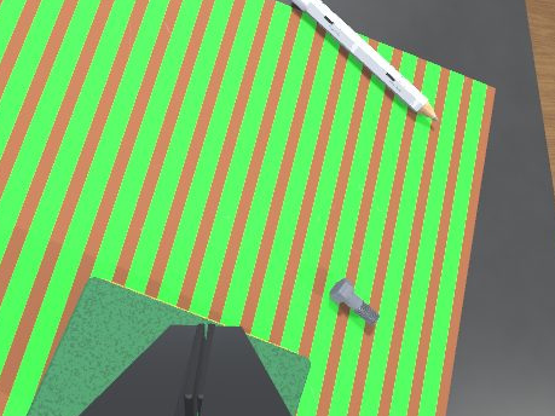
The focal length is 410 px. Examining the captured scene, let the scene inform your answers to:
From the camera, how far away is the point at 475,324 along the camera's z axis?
25.6 cm

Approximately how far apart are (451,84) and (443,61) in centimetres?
1.7

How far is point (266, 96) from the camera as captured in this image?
243 mm

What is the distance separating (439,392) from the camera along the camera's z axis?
0.785ft

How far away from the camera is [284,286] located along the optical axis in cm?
22.4

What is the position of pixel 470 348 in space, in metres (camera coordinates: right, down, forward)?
(0.112, 0.084, 0.252)

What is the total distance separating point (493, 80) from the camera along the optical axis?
0.30m

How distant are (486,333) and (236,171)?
178 millimetres

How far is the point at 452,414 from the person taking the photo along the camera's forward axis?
0.24m

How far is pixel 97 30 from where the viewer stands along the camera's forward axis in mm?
220

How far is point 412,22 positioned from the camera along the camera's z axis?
0.939 feet

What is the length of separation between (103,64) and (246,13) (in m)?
0.09

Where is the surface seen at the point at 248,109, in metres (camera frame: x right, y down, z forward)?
(-0.018, -0.056, 0.238)
